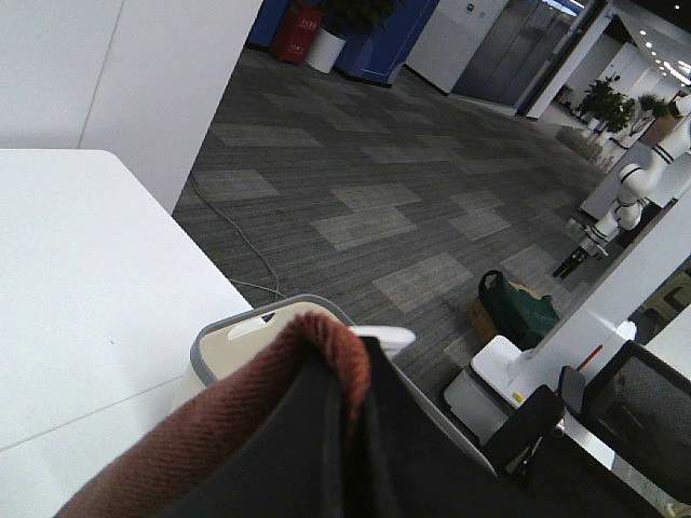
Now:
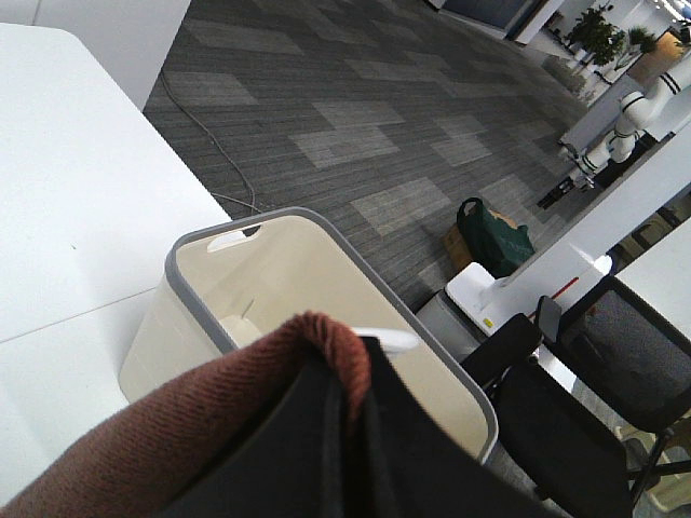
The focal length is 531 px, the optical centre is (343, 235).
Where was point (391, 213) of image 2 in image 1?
[413, 290]
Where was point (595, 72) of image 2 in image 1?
[610, 139]
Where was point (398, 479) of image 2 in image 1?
on the gripper
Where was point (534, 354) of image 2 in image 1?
[559, 426]
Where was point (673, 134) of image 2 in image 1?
[675, 200]
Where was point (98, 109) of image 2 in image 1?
[133, 217]
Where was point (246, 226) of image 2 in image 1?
[263, 313]
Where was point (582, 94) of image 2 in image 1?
[600, 161]
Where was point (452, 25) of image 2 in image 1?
[462, 107]
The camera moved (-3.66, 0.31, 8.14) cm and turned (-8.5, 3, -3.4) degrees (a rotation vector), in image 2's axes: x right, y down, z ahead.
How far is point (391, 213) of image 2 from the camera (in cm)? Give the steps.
Match in image 1: (413, 290)
Lens distortion: small
Corrected for the turn = (413, 290) rotated by (8.5, -3, 3.4) degrees = (384, 214)
Shift in x = 384 - 391 = -7 px, too small to triangulate
Depth by eye ≈ 286.8 cm
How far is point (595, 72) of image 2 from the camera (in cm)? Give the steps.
Match in image 1: (610, 139)
Lens distortion: small
Corrected for the turn = (610, 139) rotated by (8.5, -3, 3.4) degrees = (592, 74)
Shift in x = 592 - 595 = -3 px, too small to triangulate
Depth by eye ≈ 681.4 cm
